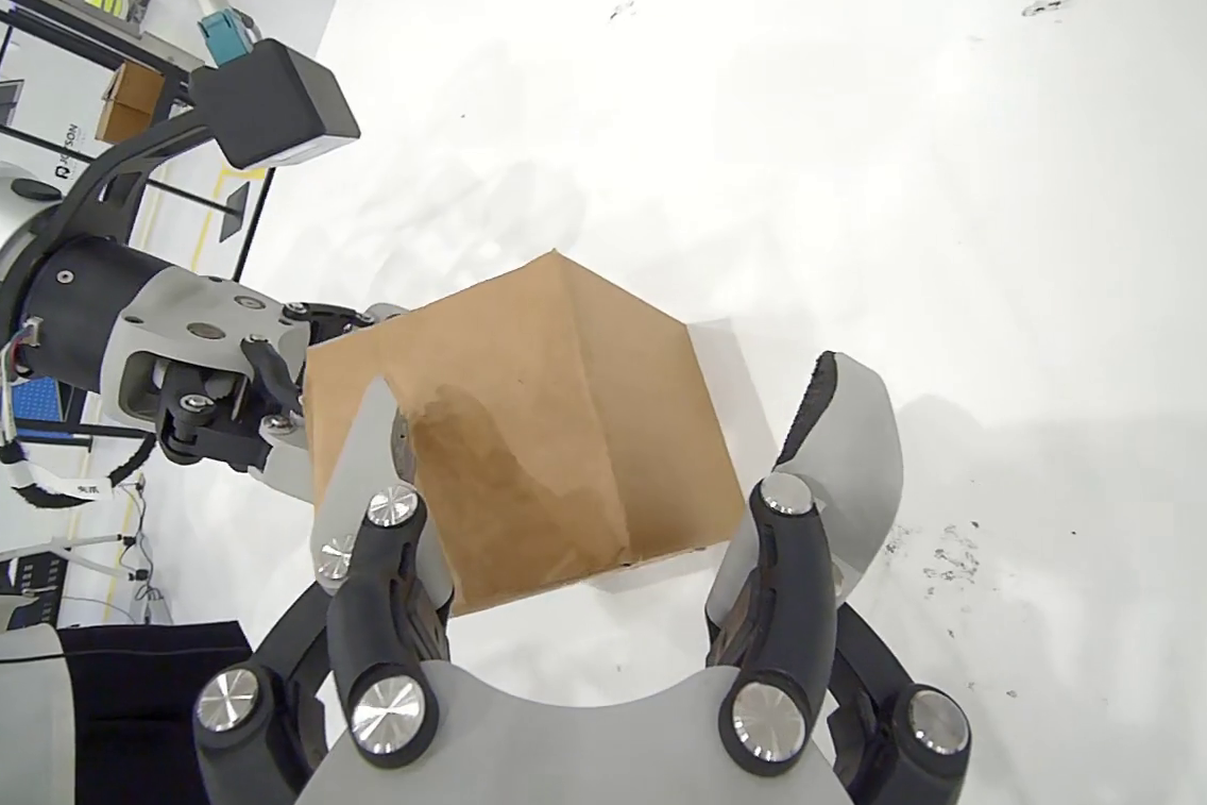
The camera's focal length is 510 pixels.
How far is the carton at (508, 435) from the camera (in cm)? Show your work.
Physical span ≈ 7.9 cm
Edge pixels: (460, 291), (559, 587)
Span in pixels = √((559 − 460)² + (587 − 291)²) = 312 px
Distance = focal length × physical span / span in pixels = 510 × 7.9 / 312 = 12.9 cm
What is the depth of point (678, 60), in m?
0.222
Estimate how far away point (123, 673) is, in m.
0.630
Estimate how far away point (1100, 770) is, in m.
0.108
